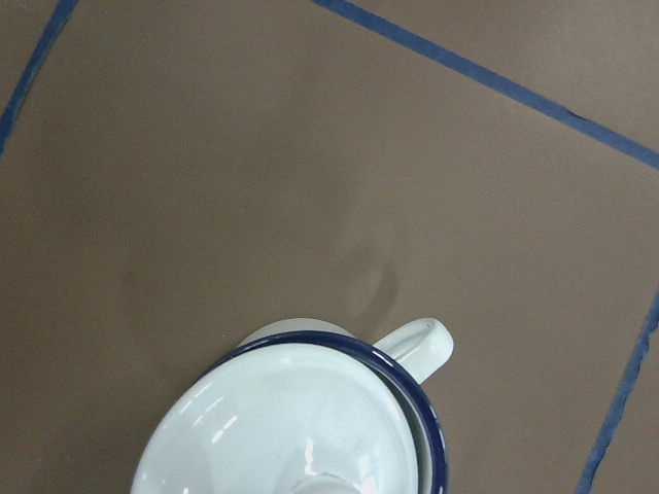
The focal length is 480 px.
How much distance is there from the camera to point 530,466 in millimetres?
282

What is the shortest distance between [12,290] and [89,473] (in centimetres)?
10.9

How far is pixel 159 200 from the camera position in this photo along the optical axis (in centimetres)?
27.0

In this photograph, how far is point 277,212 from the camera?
27.5 centimetres

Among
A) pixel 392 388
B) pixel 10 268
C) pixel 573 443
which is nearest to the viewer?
pixel 392 388

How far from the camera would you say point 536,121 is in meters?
0.287

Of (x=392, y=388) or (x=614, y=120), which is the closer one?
(x=392, y=388)

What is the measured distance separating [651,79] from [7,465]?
43.7 centimetres

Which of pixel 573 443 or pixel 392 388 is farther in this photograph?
pixel 573 443

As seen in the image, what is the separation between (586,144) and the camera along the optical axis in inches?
11.38

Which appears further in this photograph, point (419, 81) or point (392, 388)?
point (419, 81)

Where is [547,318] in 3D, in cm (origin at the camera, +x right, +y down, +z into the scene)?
(12.9, 4.1, 28.5)

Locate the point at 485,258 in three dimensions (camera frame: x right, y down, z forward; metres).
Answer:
(0.092, 0.005, 0.283)

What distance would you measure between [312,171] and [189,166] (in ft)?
0.228

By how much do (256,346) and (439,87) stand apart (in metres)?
0.192

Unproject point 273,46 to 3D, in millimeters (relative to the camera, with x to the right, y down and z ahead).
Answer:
(-33, -118, 278)

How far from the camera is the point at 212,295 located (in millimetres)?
270

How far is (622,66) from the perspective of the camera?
29.2cm

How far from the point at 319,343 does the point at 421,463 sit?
0.063 meters

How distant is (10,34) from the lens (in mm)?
268

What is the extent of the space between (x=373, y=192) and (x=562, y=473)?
7.92 inches

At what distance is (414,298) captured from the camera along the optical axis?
0.279 metres

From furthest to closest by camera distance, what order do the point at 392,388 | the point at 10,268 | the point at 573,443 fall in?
1. the point at 573,443
2. the point at 10,268
3. the point at 392,388
